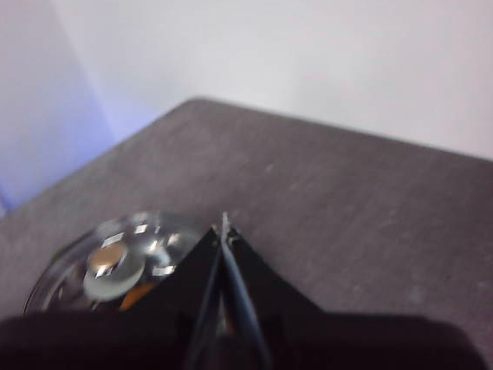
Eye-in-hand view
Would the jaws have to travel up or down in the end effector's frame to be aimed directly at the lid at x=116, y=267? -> Move down.
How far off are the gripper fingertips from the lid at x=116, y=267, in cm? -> Close to 32.3 cm.
